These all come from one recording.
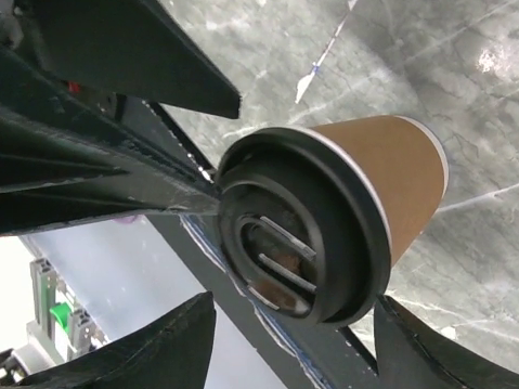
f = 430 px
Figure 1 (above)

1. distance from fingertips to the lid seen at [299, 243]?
That's about 2.3 centimeters.
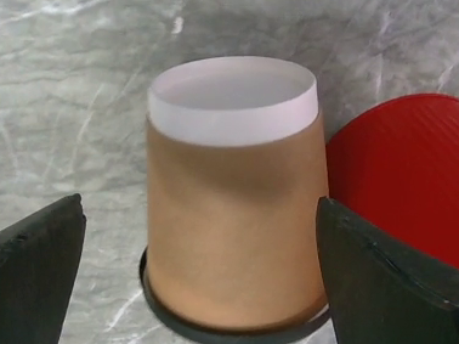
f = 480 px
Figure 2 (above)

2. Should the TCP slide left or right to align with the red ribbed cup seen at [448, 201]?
For the red ribbed cup seen at [448, 201], it's right.
